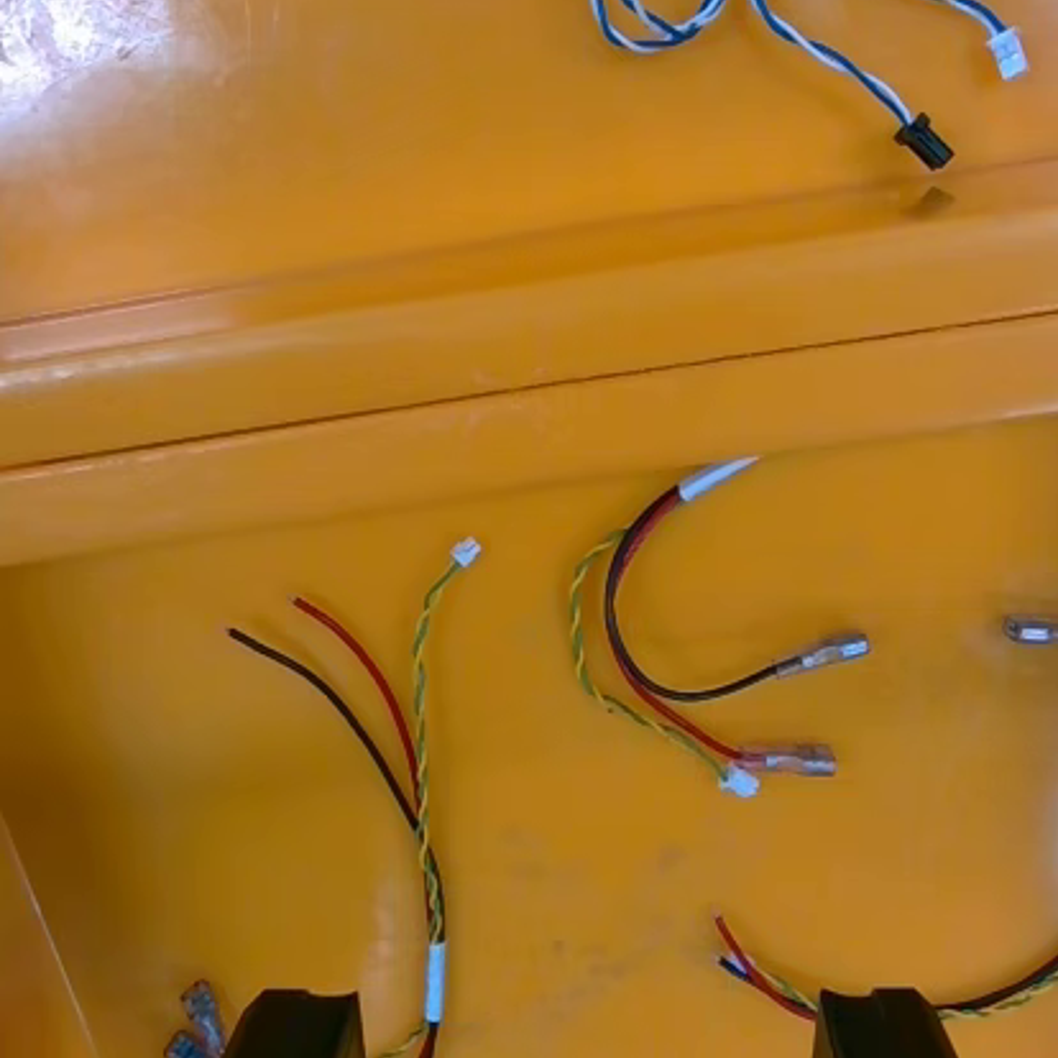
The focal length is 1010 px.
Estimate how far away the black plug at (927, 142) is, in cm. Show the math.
Real size ≈ 1.0 cm
Edges: (907, 122), (946, 162)
Size in the image = √((946 − 907)² + (162 − 122)²) = 56 px
Depth = focal length × real size / size in the image = 1010 × 1.0 / 56 = 18.0 cm
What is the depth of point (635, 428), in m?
0.151
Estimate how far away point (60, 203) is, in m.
0.204
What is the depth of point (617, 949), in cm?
25.8
